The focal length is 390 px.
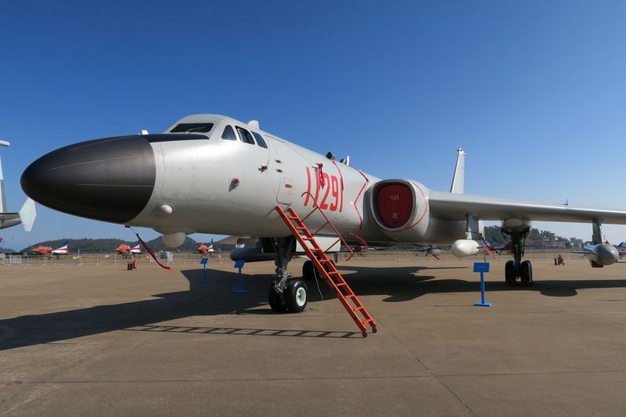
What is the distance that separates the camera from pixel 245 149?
6055 mm

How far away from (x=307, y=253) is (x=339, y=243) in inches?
77.8

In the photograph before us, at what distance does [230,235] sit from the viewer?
22.5 feet

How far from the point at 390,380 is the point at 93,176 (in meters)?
3.78

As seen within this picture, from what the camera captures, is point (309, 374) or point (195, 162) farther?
point (195, 162)

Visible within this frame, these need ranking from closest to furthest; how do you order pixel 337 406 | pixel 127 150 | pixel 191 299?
pixel 337 406
pixel 127 150
pixel 191 299

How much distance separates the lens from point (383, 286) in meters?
12.5

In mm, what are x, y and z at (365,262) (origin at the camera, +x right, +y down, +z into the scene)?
(4423, 4522, 32531)

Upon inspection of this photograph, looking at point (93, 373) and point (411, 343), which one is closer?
point (93, 373)

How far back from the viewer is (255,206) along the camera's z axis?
245 inches

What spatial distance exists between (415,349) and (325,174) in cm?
427

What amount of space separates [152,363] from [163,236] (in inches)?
80.8

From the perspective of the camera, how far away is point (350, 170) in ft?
31.8

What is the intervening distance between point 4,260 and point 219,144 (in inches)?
1754

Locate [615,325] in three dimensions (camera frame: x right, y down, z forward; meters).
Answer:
(4.80, 1.85, 6.17)

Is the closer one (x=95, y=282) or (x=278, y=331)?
(x=278, y=331)

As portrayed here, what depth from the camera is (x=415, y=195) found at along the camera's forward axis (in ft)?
30.5

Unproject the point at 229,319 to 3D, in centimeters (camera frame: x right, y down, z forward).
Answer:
(-152, 203, 710)

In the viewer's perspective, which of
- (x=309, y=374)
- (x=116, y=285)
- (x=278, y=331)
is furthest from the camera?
(x=116, y=285)

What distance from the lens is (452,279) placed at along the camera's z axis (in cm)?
1488

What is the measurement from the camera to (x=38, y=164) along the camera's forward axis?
4227 millimetres

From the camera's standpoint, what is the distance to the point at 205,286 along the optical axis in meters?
13.3

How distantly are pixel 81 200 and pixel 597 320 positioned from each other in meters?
7.97
